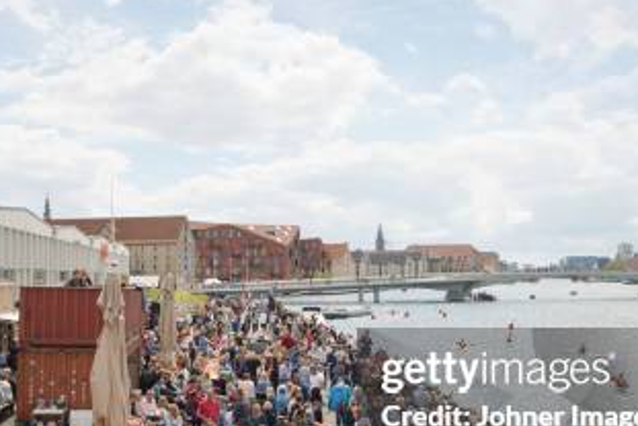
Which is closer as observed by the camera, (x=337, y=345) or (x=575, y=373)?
(x=337, y=345)

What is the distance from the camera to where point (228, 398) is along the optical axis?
64.9ft

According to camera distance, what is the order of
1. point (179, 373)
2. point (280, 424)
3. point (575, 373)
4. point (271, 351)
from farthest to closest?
point (575, 373)
point (271, 351)
point (179, 373)
point (280, 424)

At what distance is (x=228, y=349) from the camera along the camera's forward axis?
2988 centimetres

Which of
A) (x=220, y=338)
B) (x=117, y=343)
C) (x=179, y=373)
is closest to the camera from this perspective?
(x=117, y=343)

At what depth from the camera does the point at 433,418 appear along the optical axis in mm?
16977

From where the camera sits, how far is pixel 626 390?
48498 millimetres

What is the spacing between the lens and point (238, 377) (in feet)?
77.9

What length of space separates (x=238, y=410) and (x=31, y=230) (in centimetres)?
3290

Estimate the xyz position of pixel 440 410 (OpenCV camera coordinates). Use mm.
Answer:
(2890, 4789, 19768)

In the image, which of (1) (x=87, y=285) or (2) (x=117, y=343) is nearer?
(2) (x=117, y=343)

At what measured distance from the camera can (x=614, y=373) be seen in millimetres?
52209

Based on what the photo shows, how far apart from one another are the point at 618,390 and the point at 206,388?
3574cm

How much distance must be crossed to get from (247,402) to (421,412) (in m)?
4.31

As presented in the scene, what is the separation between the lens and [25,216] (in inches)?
1762

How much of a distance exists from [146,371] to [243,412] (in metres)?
6.90

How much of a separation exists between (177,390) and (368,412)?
4.91m

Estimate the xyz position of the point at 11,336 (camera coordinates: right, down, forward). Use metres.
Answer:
(-10.40, 4.20, 26.55)

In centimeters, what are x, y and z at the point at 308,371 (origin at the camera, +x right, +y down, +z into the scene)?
(-30, 436, 2213)

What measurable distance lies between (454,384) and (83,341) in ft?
114

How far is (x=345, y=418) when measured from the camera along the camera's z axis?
1855 centimetres

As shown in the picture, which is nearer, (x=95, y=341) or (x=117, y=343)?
(x=117, y=343)

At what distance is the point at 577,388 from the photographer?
182ft
